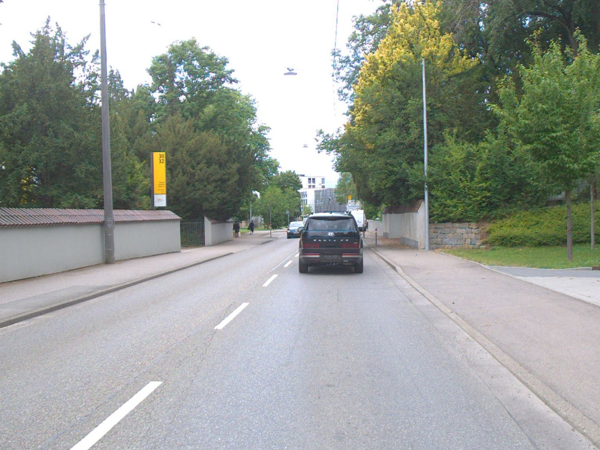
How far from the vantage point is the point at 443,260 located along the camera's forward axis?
75.3ft

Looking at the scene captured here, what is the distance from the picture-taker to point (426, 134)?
28402mm

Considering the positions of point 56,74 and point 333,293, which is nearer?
point 333,293

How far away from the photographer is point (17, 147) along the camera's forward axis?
2506cm

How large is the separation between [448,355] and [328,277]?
438 inches

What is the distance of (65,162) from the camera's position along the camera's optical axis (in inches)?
960

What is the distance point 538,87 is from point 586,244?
1000 centimetres

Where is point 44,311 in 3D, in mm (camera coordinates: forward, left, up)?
(11641, 4647, -1506)

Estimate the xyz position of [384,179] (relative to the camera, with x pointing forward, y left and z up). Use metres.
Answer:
(30.52, -4.08, 2.08)

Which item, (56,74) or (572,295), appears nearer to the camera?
(572,295)

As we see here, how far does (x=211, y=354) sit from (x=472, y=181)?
74.4 feet

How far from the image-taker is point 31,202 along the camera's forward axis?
27.2 m

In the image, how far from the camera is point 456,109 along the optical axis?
3321 centimetres

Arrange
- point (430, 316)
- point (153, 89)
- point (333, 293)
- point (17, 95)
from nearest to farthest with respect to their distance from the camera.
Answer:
1. point (430, 316)
2. point (333, 293)
3. point (17, 95)
4. point (153, 89)

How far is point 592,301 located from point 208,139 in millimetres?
36815

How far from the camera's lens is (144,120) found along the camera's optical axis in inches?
1806

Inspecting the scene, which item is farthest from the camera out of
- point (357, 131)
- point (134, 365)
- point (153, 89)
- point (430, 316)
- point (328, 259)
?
point (153, 89)

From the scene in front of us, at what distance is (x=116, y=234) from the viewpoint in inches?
963

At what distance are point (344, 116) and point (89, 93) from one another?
16.1 metres

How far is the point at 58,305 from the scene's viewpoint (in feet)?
41.5

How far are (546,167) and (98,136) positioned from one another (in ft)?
55.2

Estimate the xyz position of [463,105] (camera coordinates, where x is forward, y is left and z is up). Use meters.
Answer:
(33.06, -8.61, 6.00)

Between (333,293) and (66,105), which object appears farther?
(66,105)
